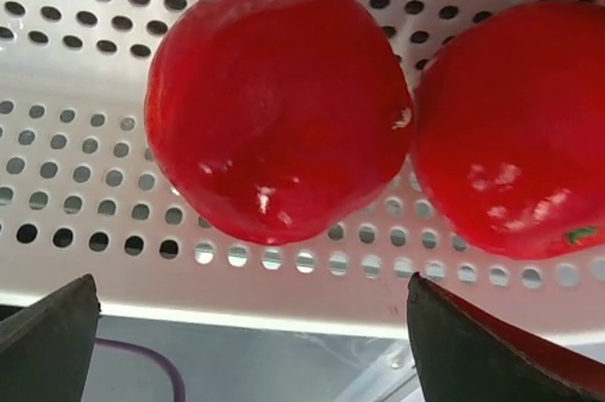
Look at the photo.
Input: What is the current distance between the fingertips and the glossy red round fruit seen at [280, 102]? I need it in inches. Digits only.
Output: 2.0
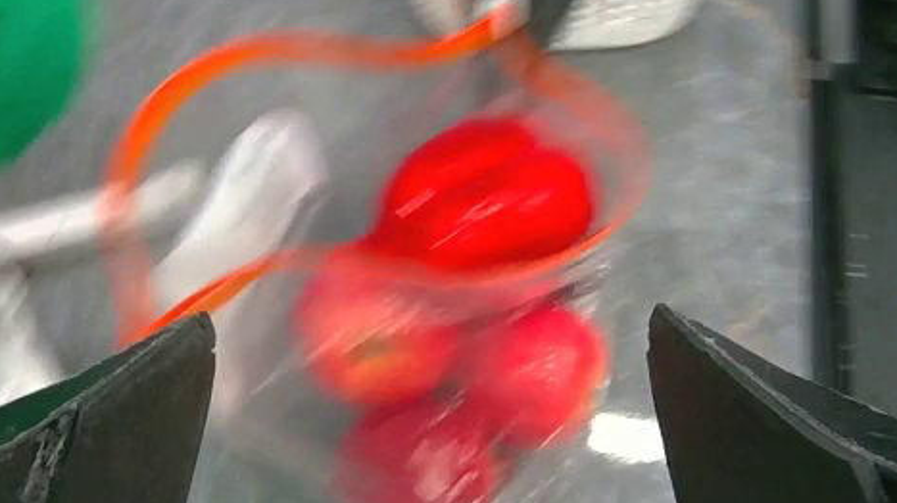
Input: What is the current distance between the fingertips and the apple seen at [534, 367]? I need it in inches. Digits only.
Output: 8.0
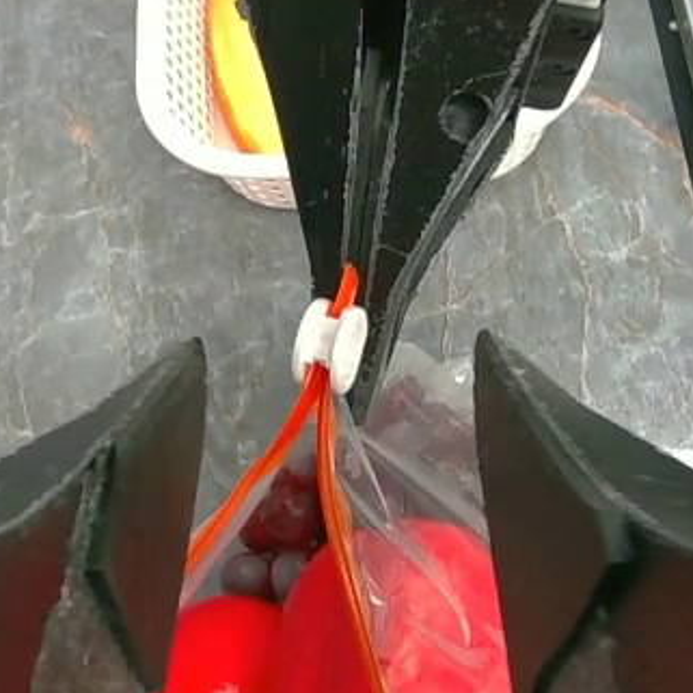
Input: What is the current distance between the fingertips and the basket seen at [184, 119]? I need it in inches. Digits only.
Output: 13.5
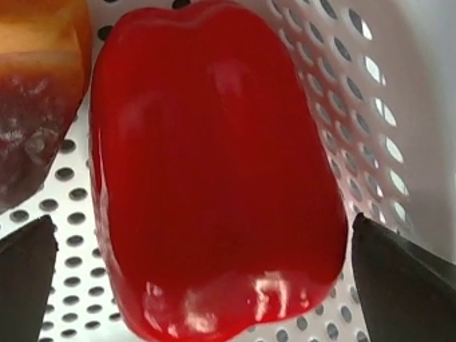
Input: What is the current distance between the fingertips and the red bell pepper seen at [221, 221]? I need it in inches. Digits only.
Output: 1.3
